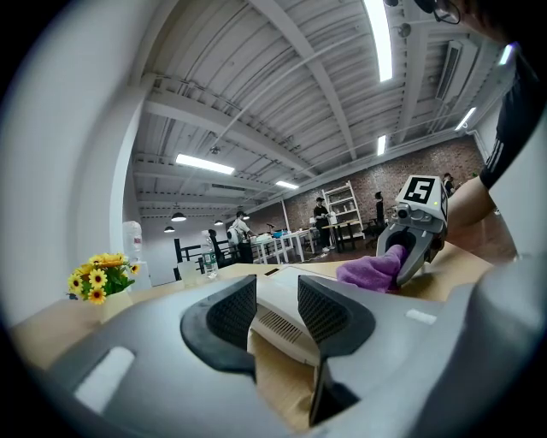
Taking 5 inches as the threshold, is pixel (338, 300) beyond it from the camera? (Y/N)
N
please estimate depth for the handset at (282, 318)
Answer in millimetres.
119 millimetres
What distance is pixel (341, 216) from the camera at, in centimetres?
397.1 centimetres
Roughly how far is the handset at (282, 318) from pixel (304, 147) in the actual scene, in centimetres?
372.5 centimetres
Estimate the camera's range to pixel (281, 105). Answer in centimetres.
188.8 centimetres
